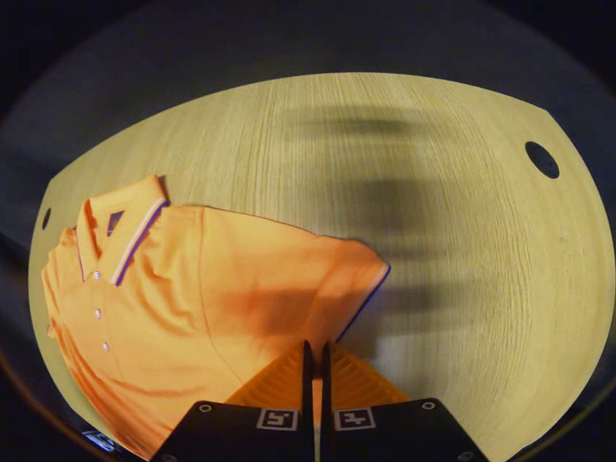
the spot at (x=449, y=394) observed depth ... 4 inches
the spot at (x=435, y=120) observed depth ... 7 inches
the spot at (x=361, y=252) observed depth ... 6 inches
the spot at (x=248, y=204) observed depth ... 7 inches
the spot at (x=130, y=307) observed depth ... 6 inches
